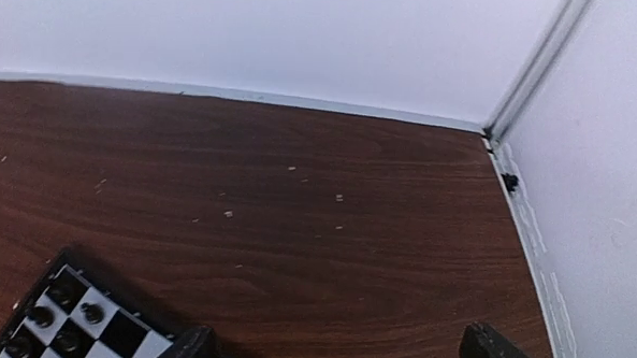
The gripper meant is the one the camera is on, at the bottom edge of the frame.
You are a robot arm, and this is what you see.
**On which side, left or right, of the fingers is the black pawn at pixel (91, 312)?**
left

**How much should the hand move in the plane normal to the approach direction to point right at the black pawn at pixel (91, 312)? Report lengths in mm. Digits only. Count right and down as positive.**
[-189, 113]

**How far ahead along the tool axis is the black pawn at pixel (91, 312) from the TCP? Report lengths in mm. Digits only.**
88

